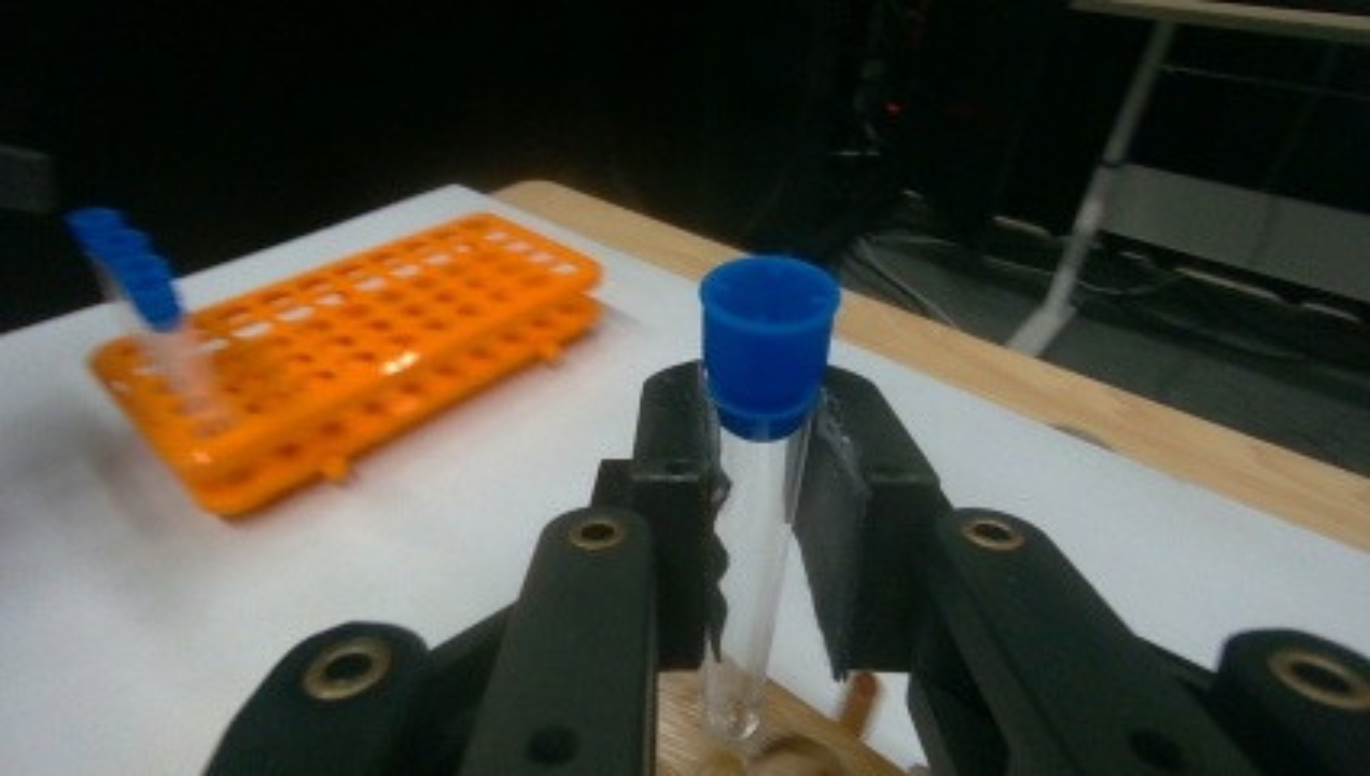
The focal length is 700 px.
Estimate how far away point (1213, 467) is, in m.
0.40
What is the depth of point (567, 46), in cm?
154.7
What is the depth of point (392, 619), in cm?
28.3
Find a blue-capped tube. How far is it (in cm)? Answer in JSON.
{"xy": [767, 299], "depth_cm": 7.5}
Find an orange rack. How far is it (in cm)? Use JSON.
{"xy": [363, 344], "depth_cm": 35.6}
